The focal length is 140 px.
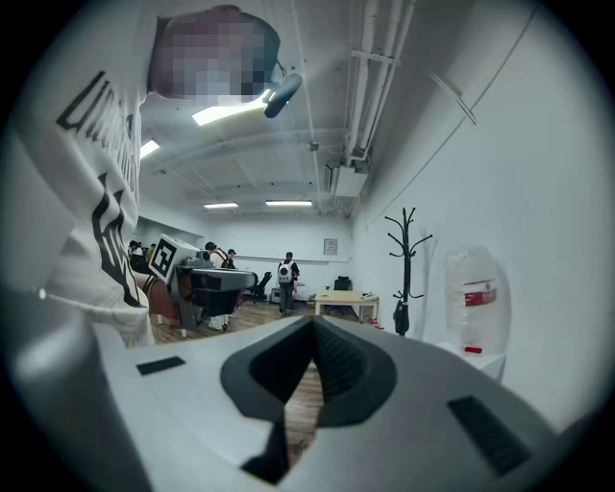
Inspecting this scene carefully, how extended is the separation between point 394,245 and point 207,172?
187.66 inches

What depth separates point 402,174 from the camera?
4.875 feet

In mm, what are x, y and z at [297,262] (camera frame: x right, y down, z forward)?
(-452, 630, 4930)

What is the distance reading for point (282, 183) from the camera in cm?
394.6

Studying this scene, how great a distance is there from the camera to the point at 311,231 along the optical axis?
5043 mm

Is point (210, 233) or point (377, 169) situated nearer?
point (377, 169)

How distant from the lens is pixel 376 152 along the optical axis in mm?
2178

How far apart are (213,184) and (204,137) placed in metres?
2.030

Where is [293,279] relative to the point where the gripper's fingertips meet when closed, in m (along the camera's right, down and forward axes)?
(-0.416, 0.811, 3.430)

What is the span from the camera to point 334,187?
9.849ft

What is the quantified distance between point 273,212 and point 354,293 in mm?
3924

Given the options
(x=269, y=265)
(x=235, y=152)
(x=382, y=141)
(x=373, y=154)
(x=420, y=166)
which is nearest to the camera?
(x=420, y=166)

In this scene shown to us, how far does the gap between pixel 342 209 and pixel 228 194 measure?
12.564 ft

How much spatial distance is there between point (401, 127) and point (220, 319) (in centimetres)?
402.4

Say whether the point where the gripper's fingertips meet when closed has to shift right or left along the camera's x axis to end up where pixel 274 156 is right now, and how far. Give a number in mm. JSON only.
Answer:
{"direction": "left", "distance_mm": 791}

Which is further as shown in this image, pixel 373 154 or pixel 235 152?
pixel 235 152

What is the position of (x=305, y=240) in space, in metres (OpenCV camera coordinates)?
(-0.189, -0.133, 5.010)

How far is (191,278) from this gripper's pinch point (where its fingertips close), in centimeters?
20.0

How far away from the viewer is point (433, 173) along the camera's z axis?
36.08 inches

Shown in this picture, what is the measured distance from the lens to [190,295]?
19.2 centimetres

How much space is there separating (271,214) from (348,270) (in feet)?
11.146

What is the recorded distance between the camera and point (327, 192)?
3.428 metres

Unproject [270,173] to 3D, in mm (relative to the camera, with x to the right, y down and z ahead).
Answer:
(-1048, -1863, 3496)

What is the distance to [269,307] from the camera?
4023mm

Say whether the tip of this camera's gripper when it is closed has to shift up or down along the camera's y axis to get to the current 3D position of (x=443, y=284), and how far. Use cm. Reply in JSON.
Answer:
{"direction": "down", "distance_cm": 23.9}

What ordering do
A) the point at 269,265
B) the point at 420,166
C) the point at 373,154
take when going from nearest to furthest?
the point at 420,166
the point at 373,154
the point at 269,265

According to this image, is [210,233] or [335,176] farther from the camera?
[210,233]
